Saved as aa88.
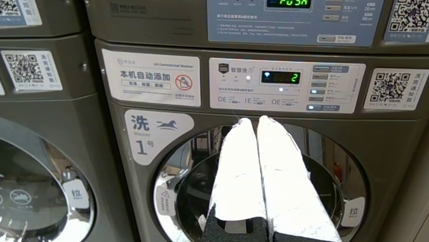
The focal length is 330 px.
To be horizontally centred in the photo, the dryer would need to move right.
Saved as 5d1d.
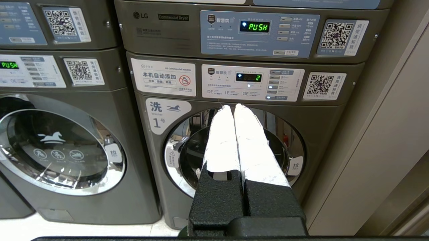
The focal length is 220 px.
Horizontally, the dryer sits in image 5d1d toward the left.
